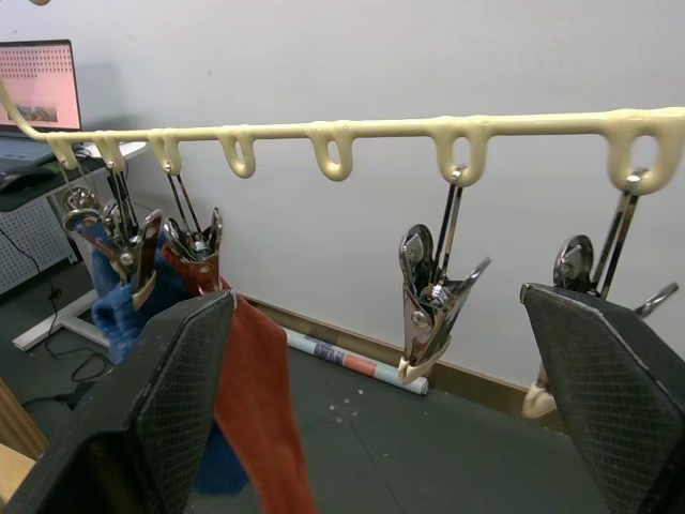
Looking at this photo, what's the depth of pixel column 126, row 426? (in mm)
58
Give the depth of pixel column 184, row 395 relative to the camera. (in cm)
7.4
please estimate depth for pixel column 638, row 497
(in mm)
67
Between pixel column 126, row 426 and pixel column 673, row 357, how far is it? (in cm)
8.6
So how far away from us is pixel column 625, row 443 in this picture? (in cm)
7.0
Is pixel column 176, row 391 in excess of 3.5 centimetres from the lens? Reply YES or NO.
YES
